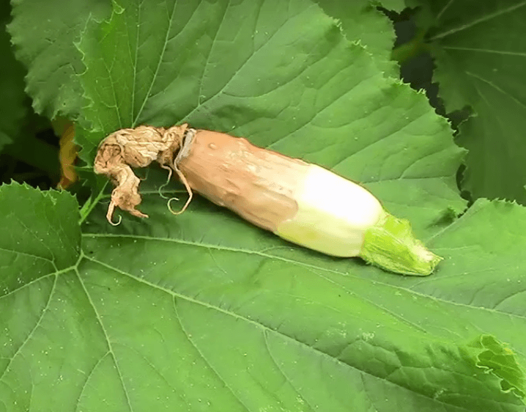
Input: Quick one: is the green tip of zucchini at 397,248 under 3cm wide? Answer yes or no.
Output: Yes.
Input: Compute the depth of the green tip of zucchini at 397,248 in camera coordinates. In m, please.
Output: 0.393m.
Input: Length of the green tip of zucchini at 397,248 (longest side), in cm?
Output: 2.8cm.
